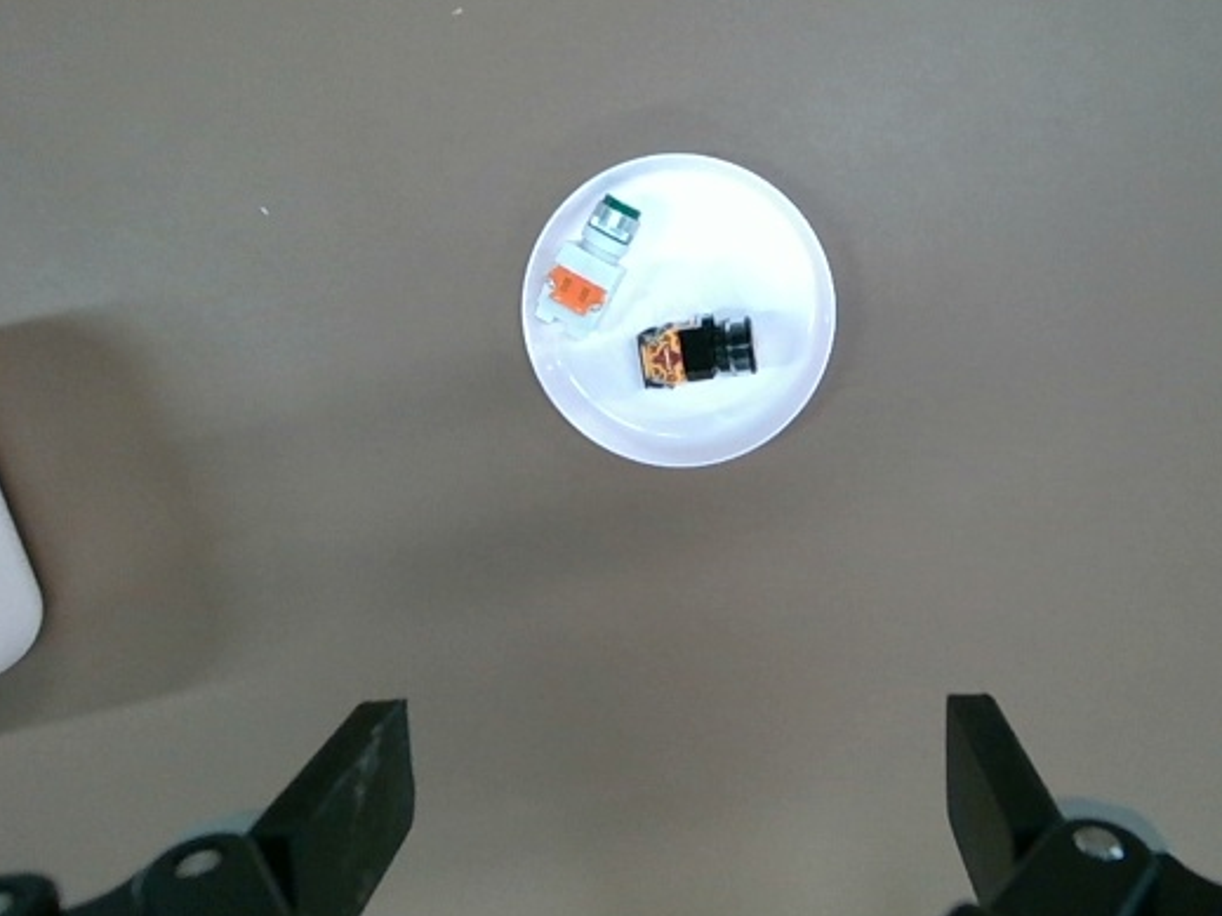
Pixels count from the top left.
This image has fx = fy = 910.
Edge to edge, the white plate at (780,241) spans 18cm.
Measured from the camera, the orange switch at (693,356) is 53cm away.
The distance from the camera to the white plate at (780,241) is 54cm.
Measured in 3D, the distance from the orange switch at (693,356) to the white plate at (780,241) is 9cm.
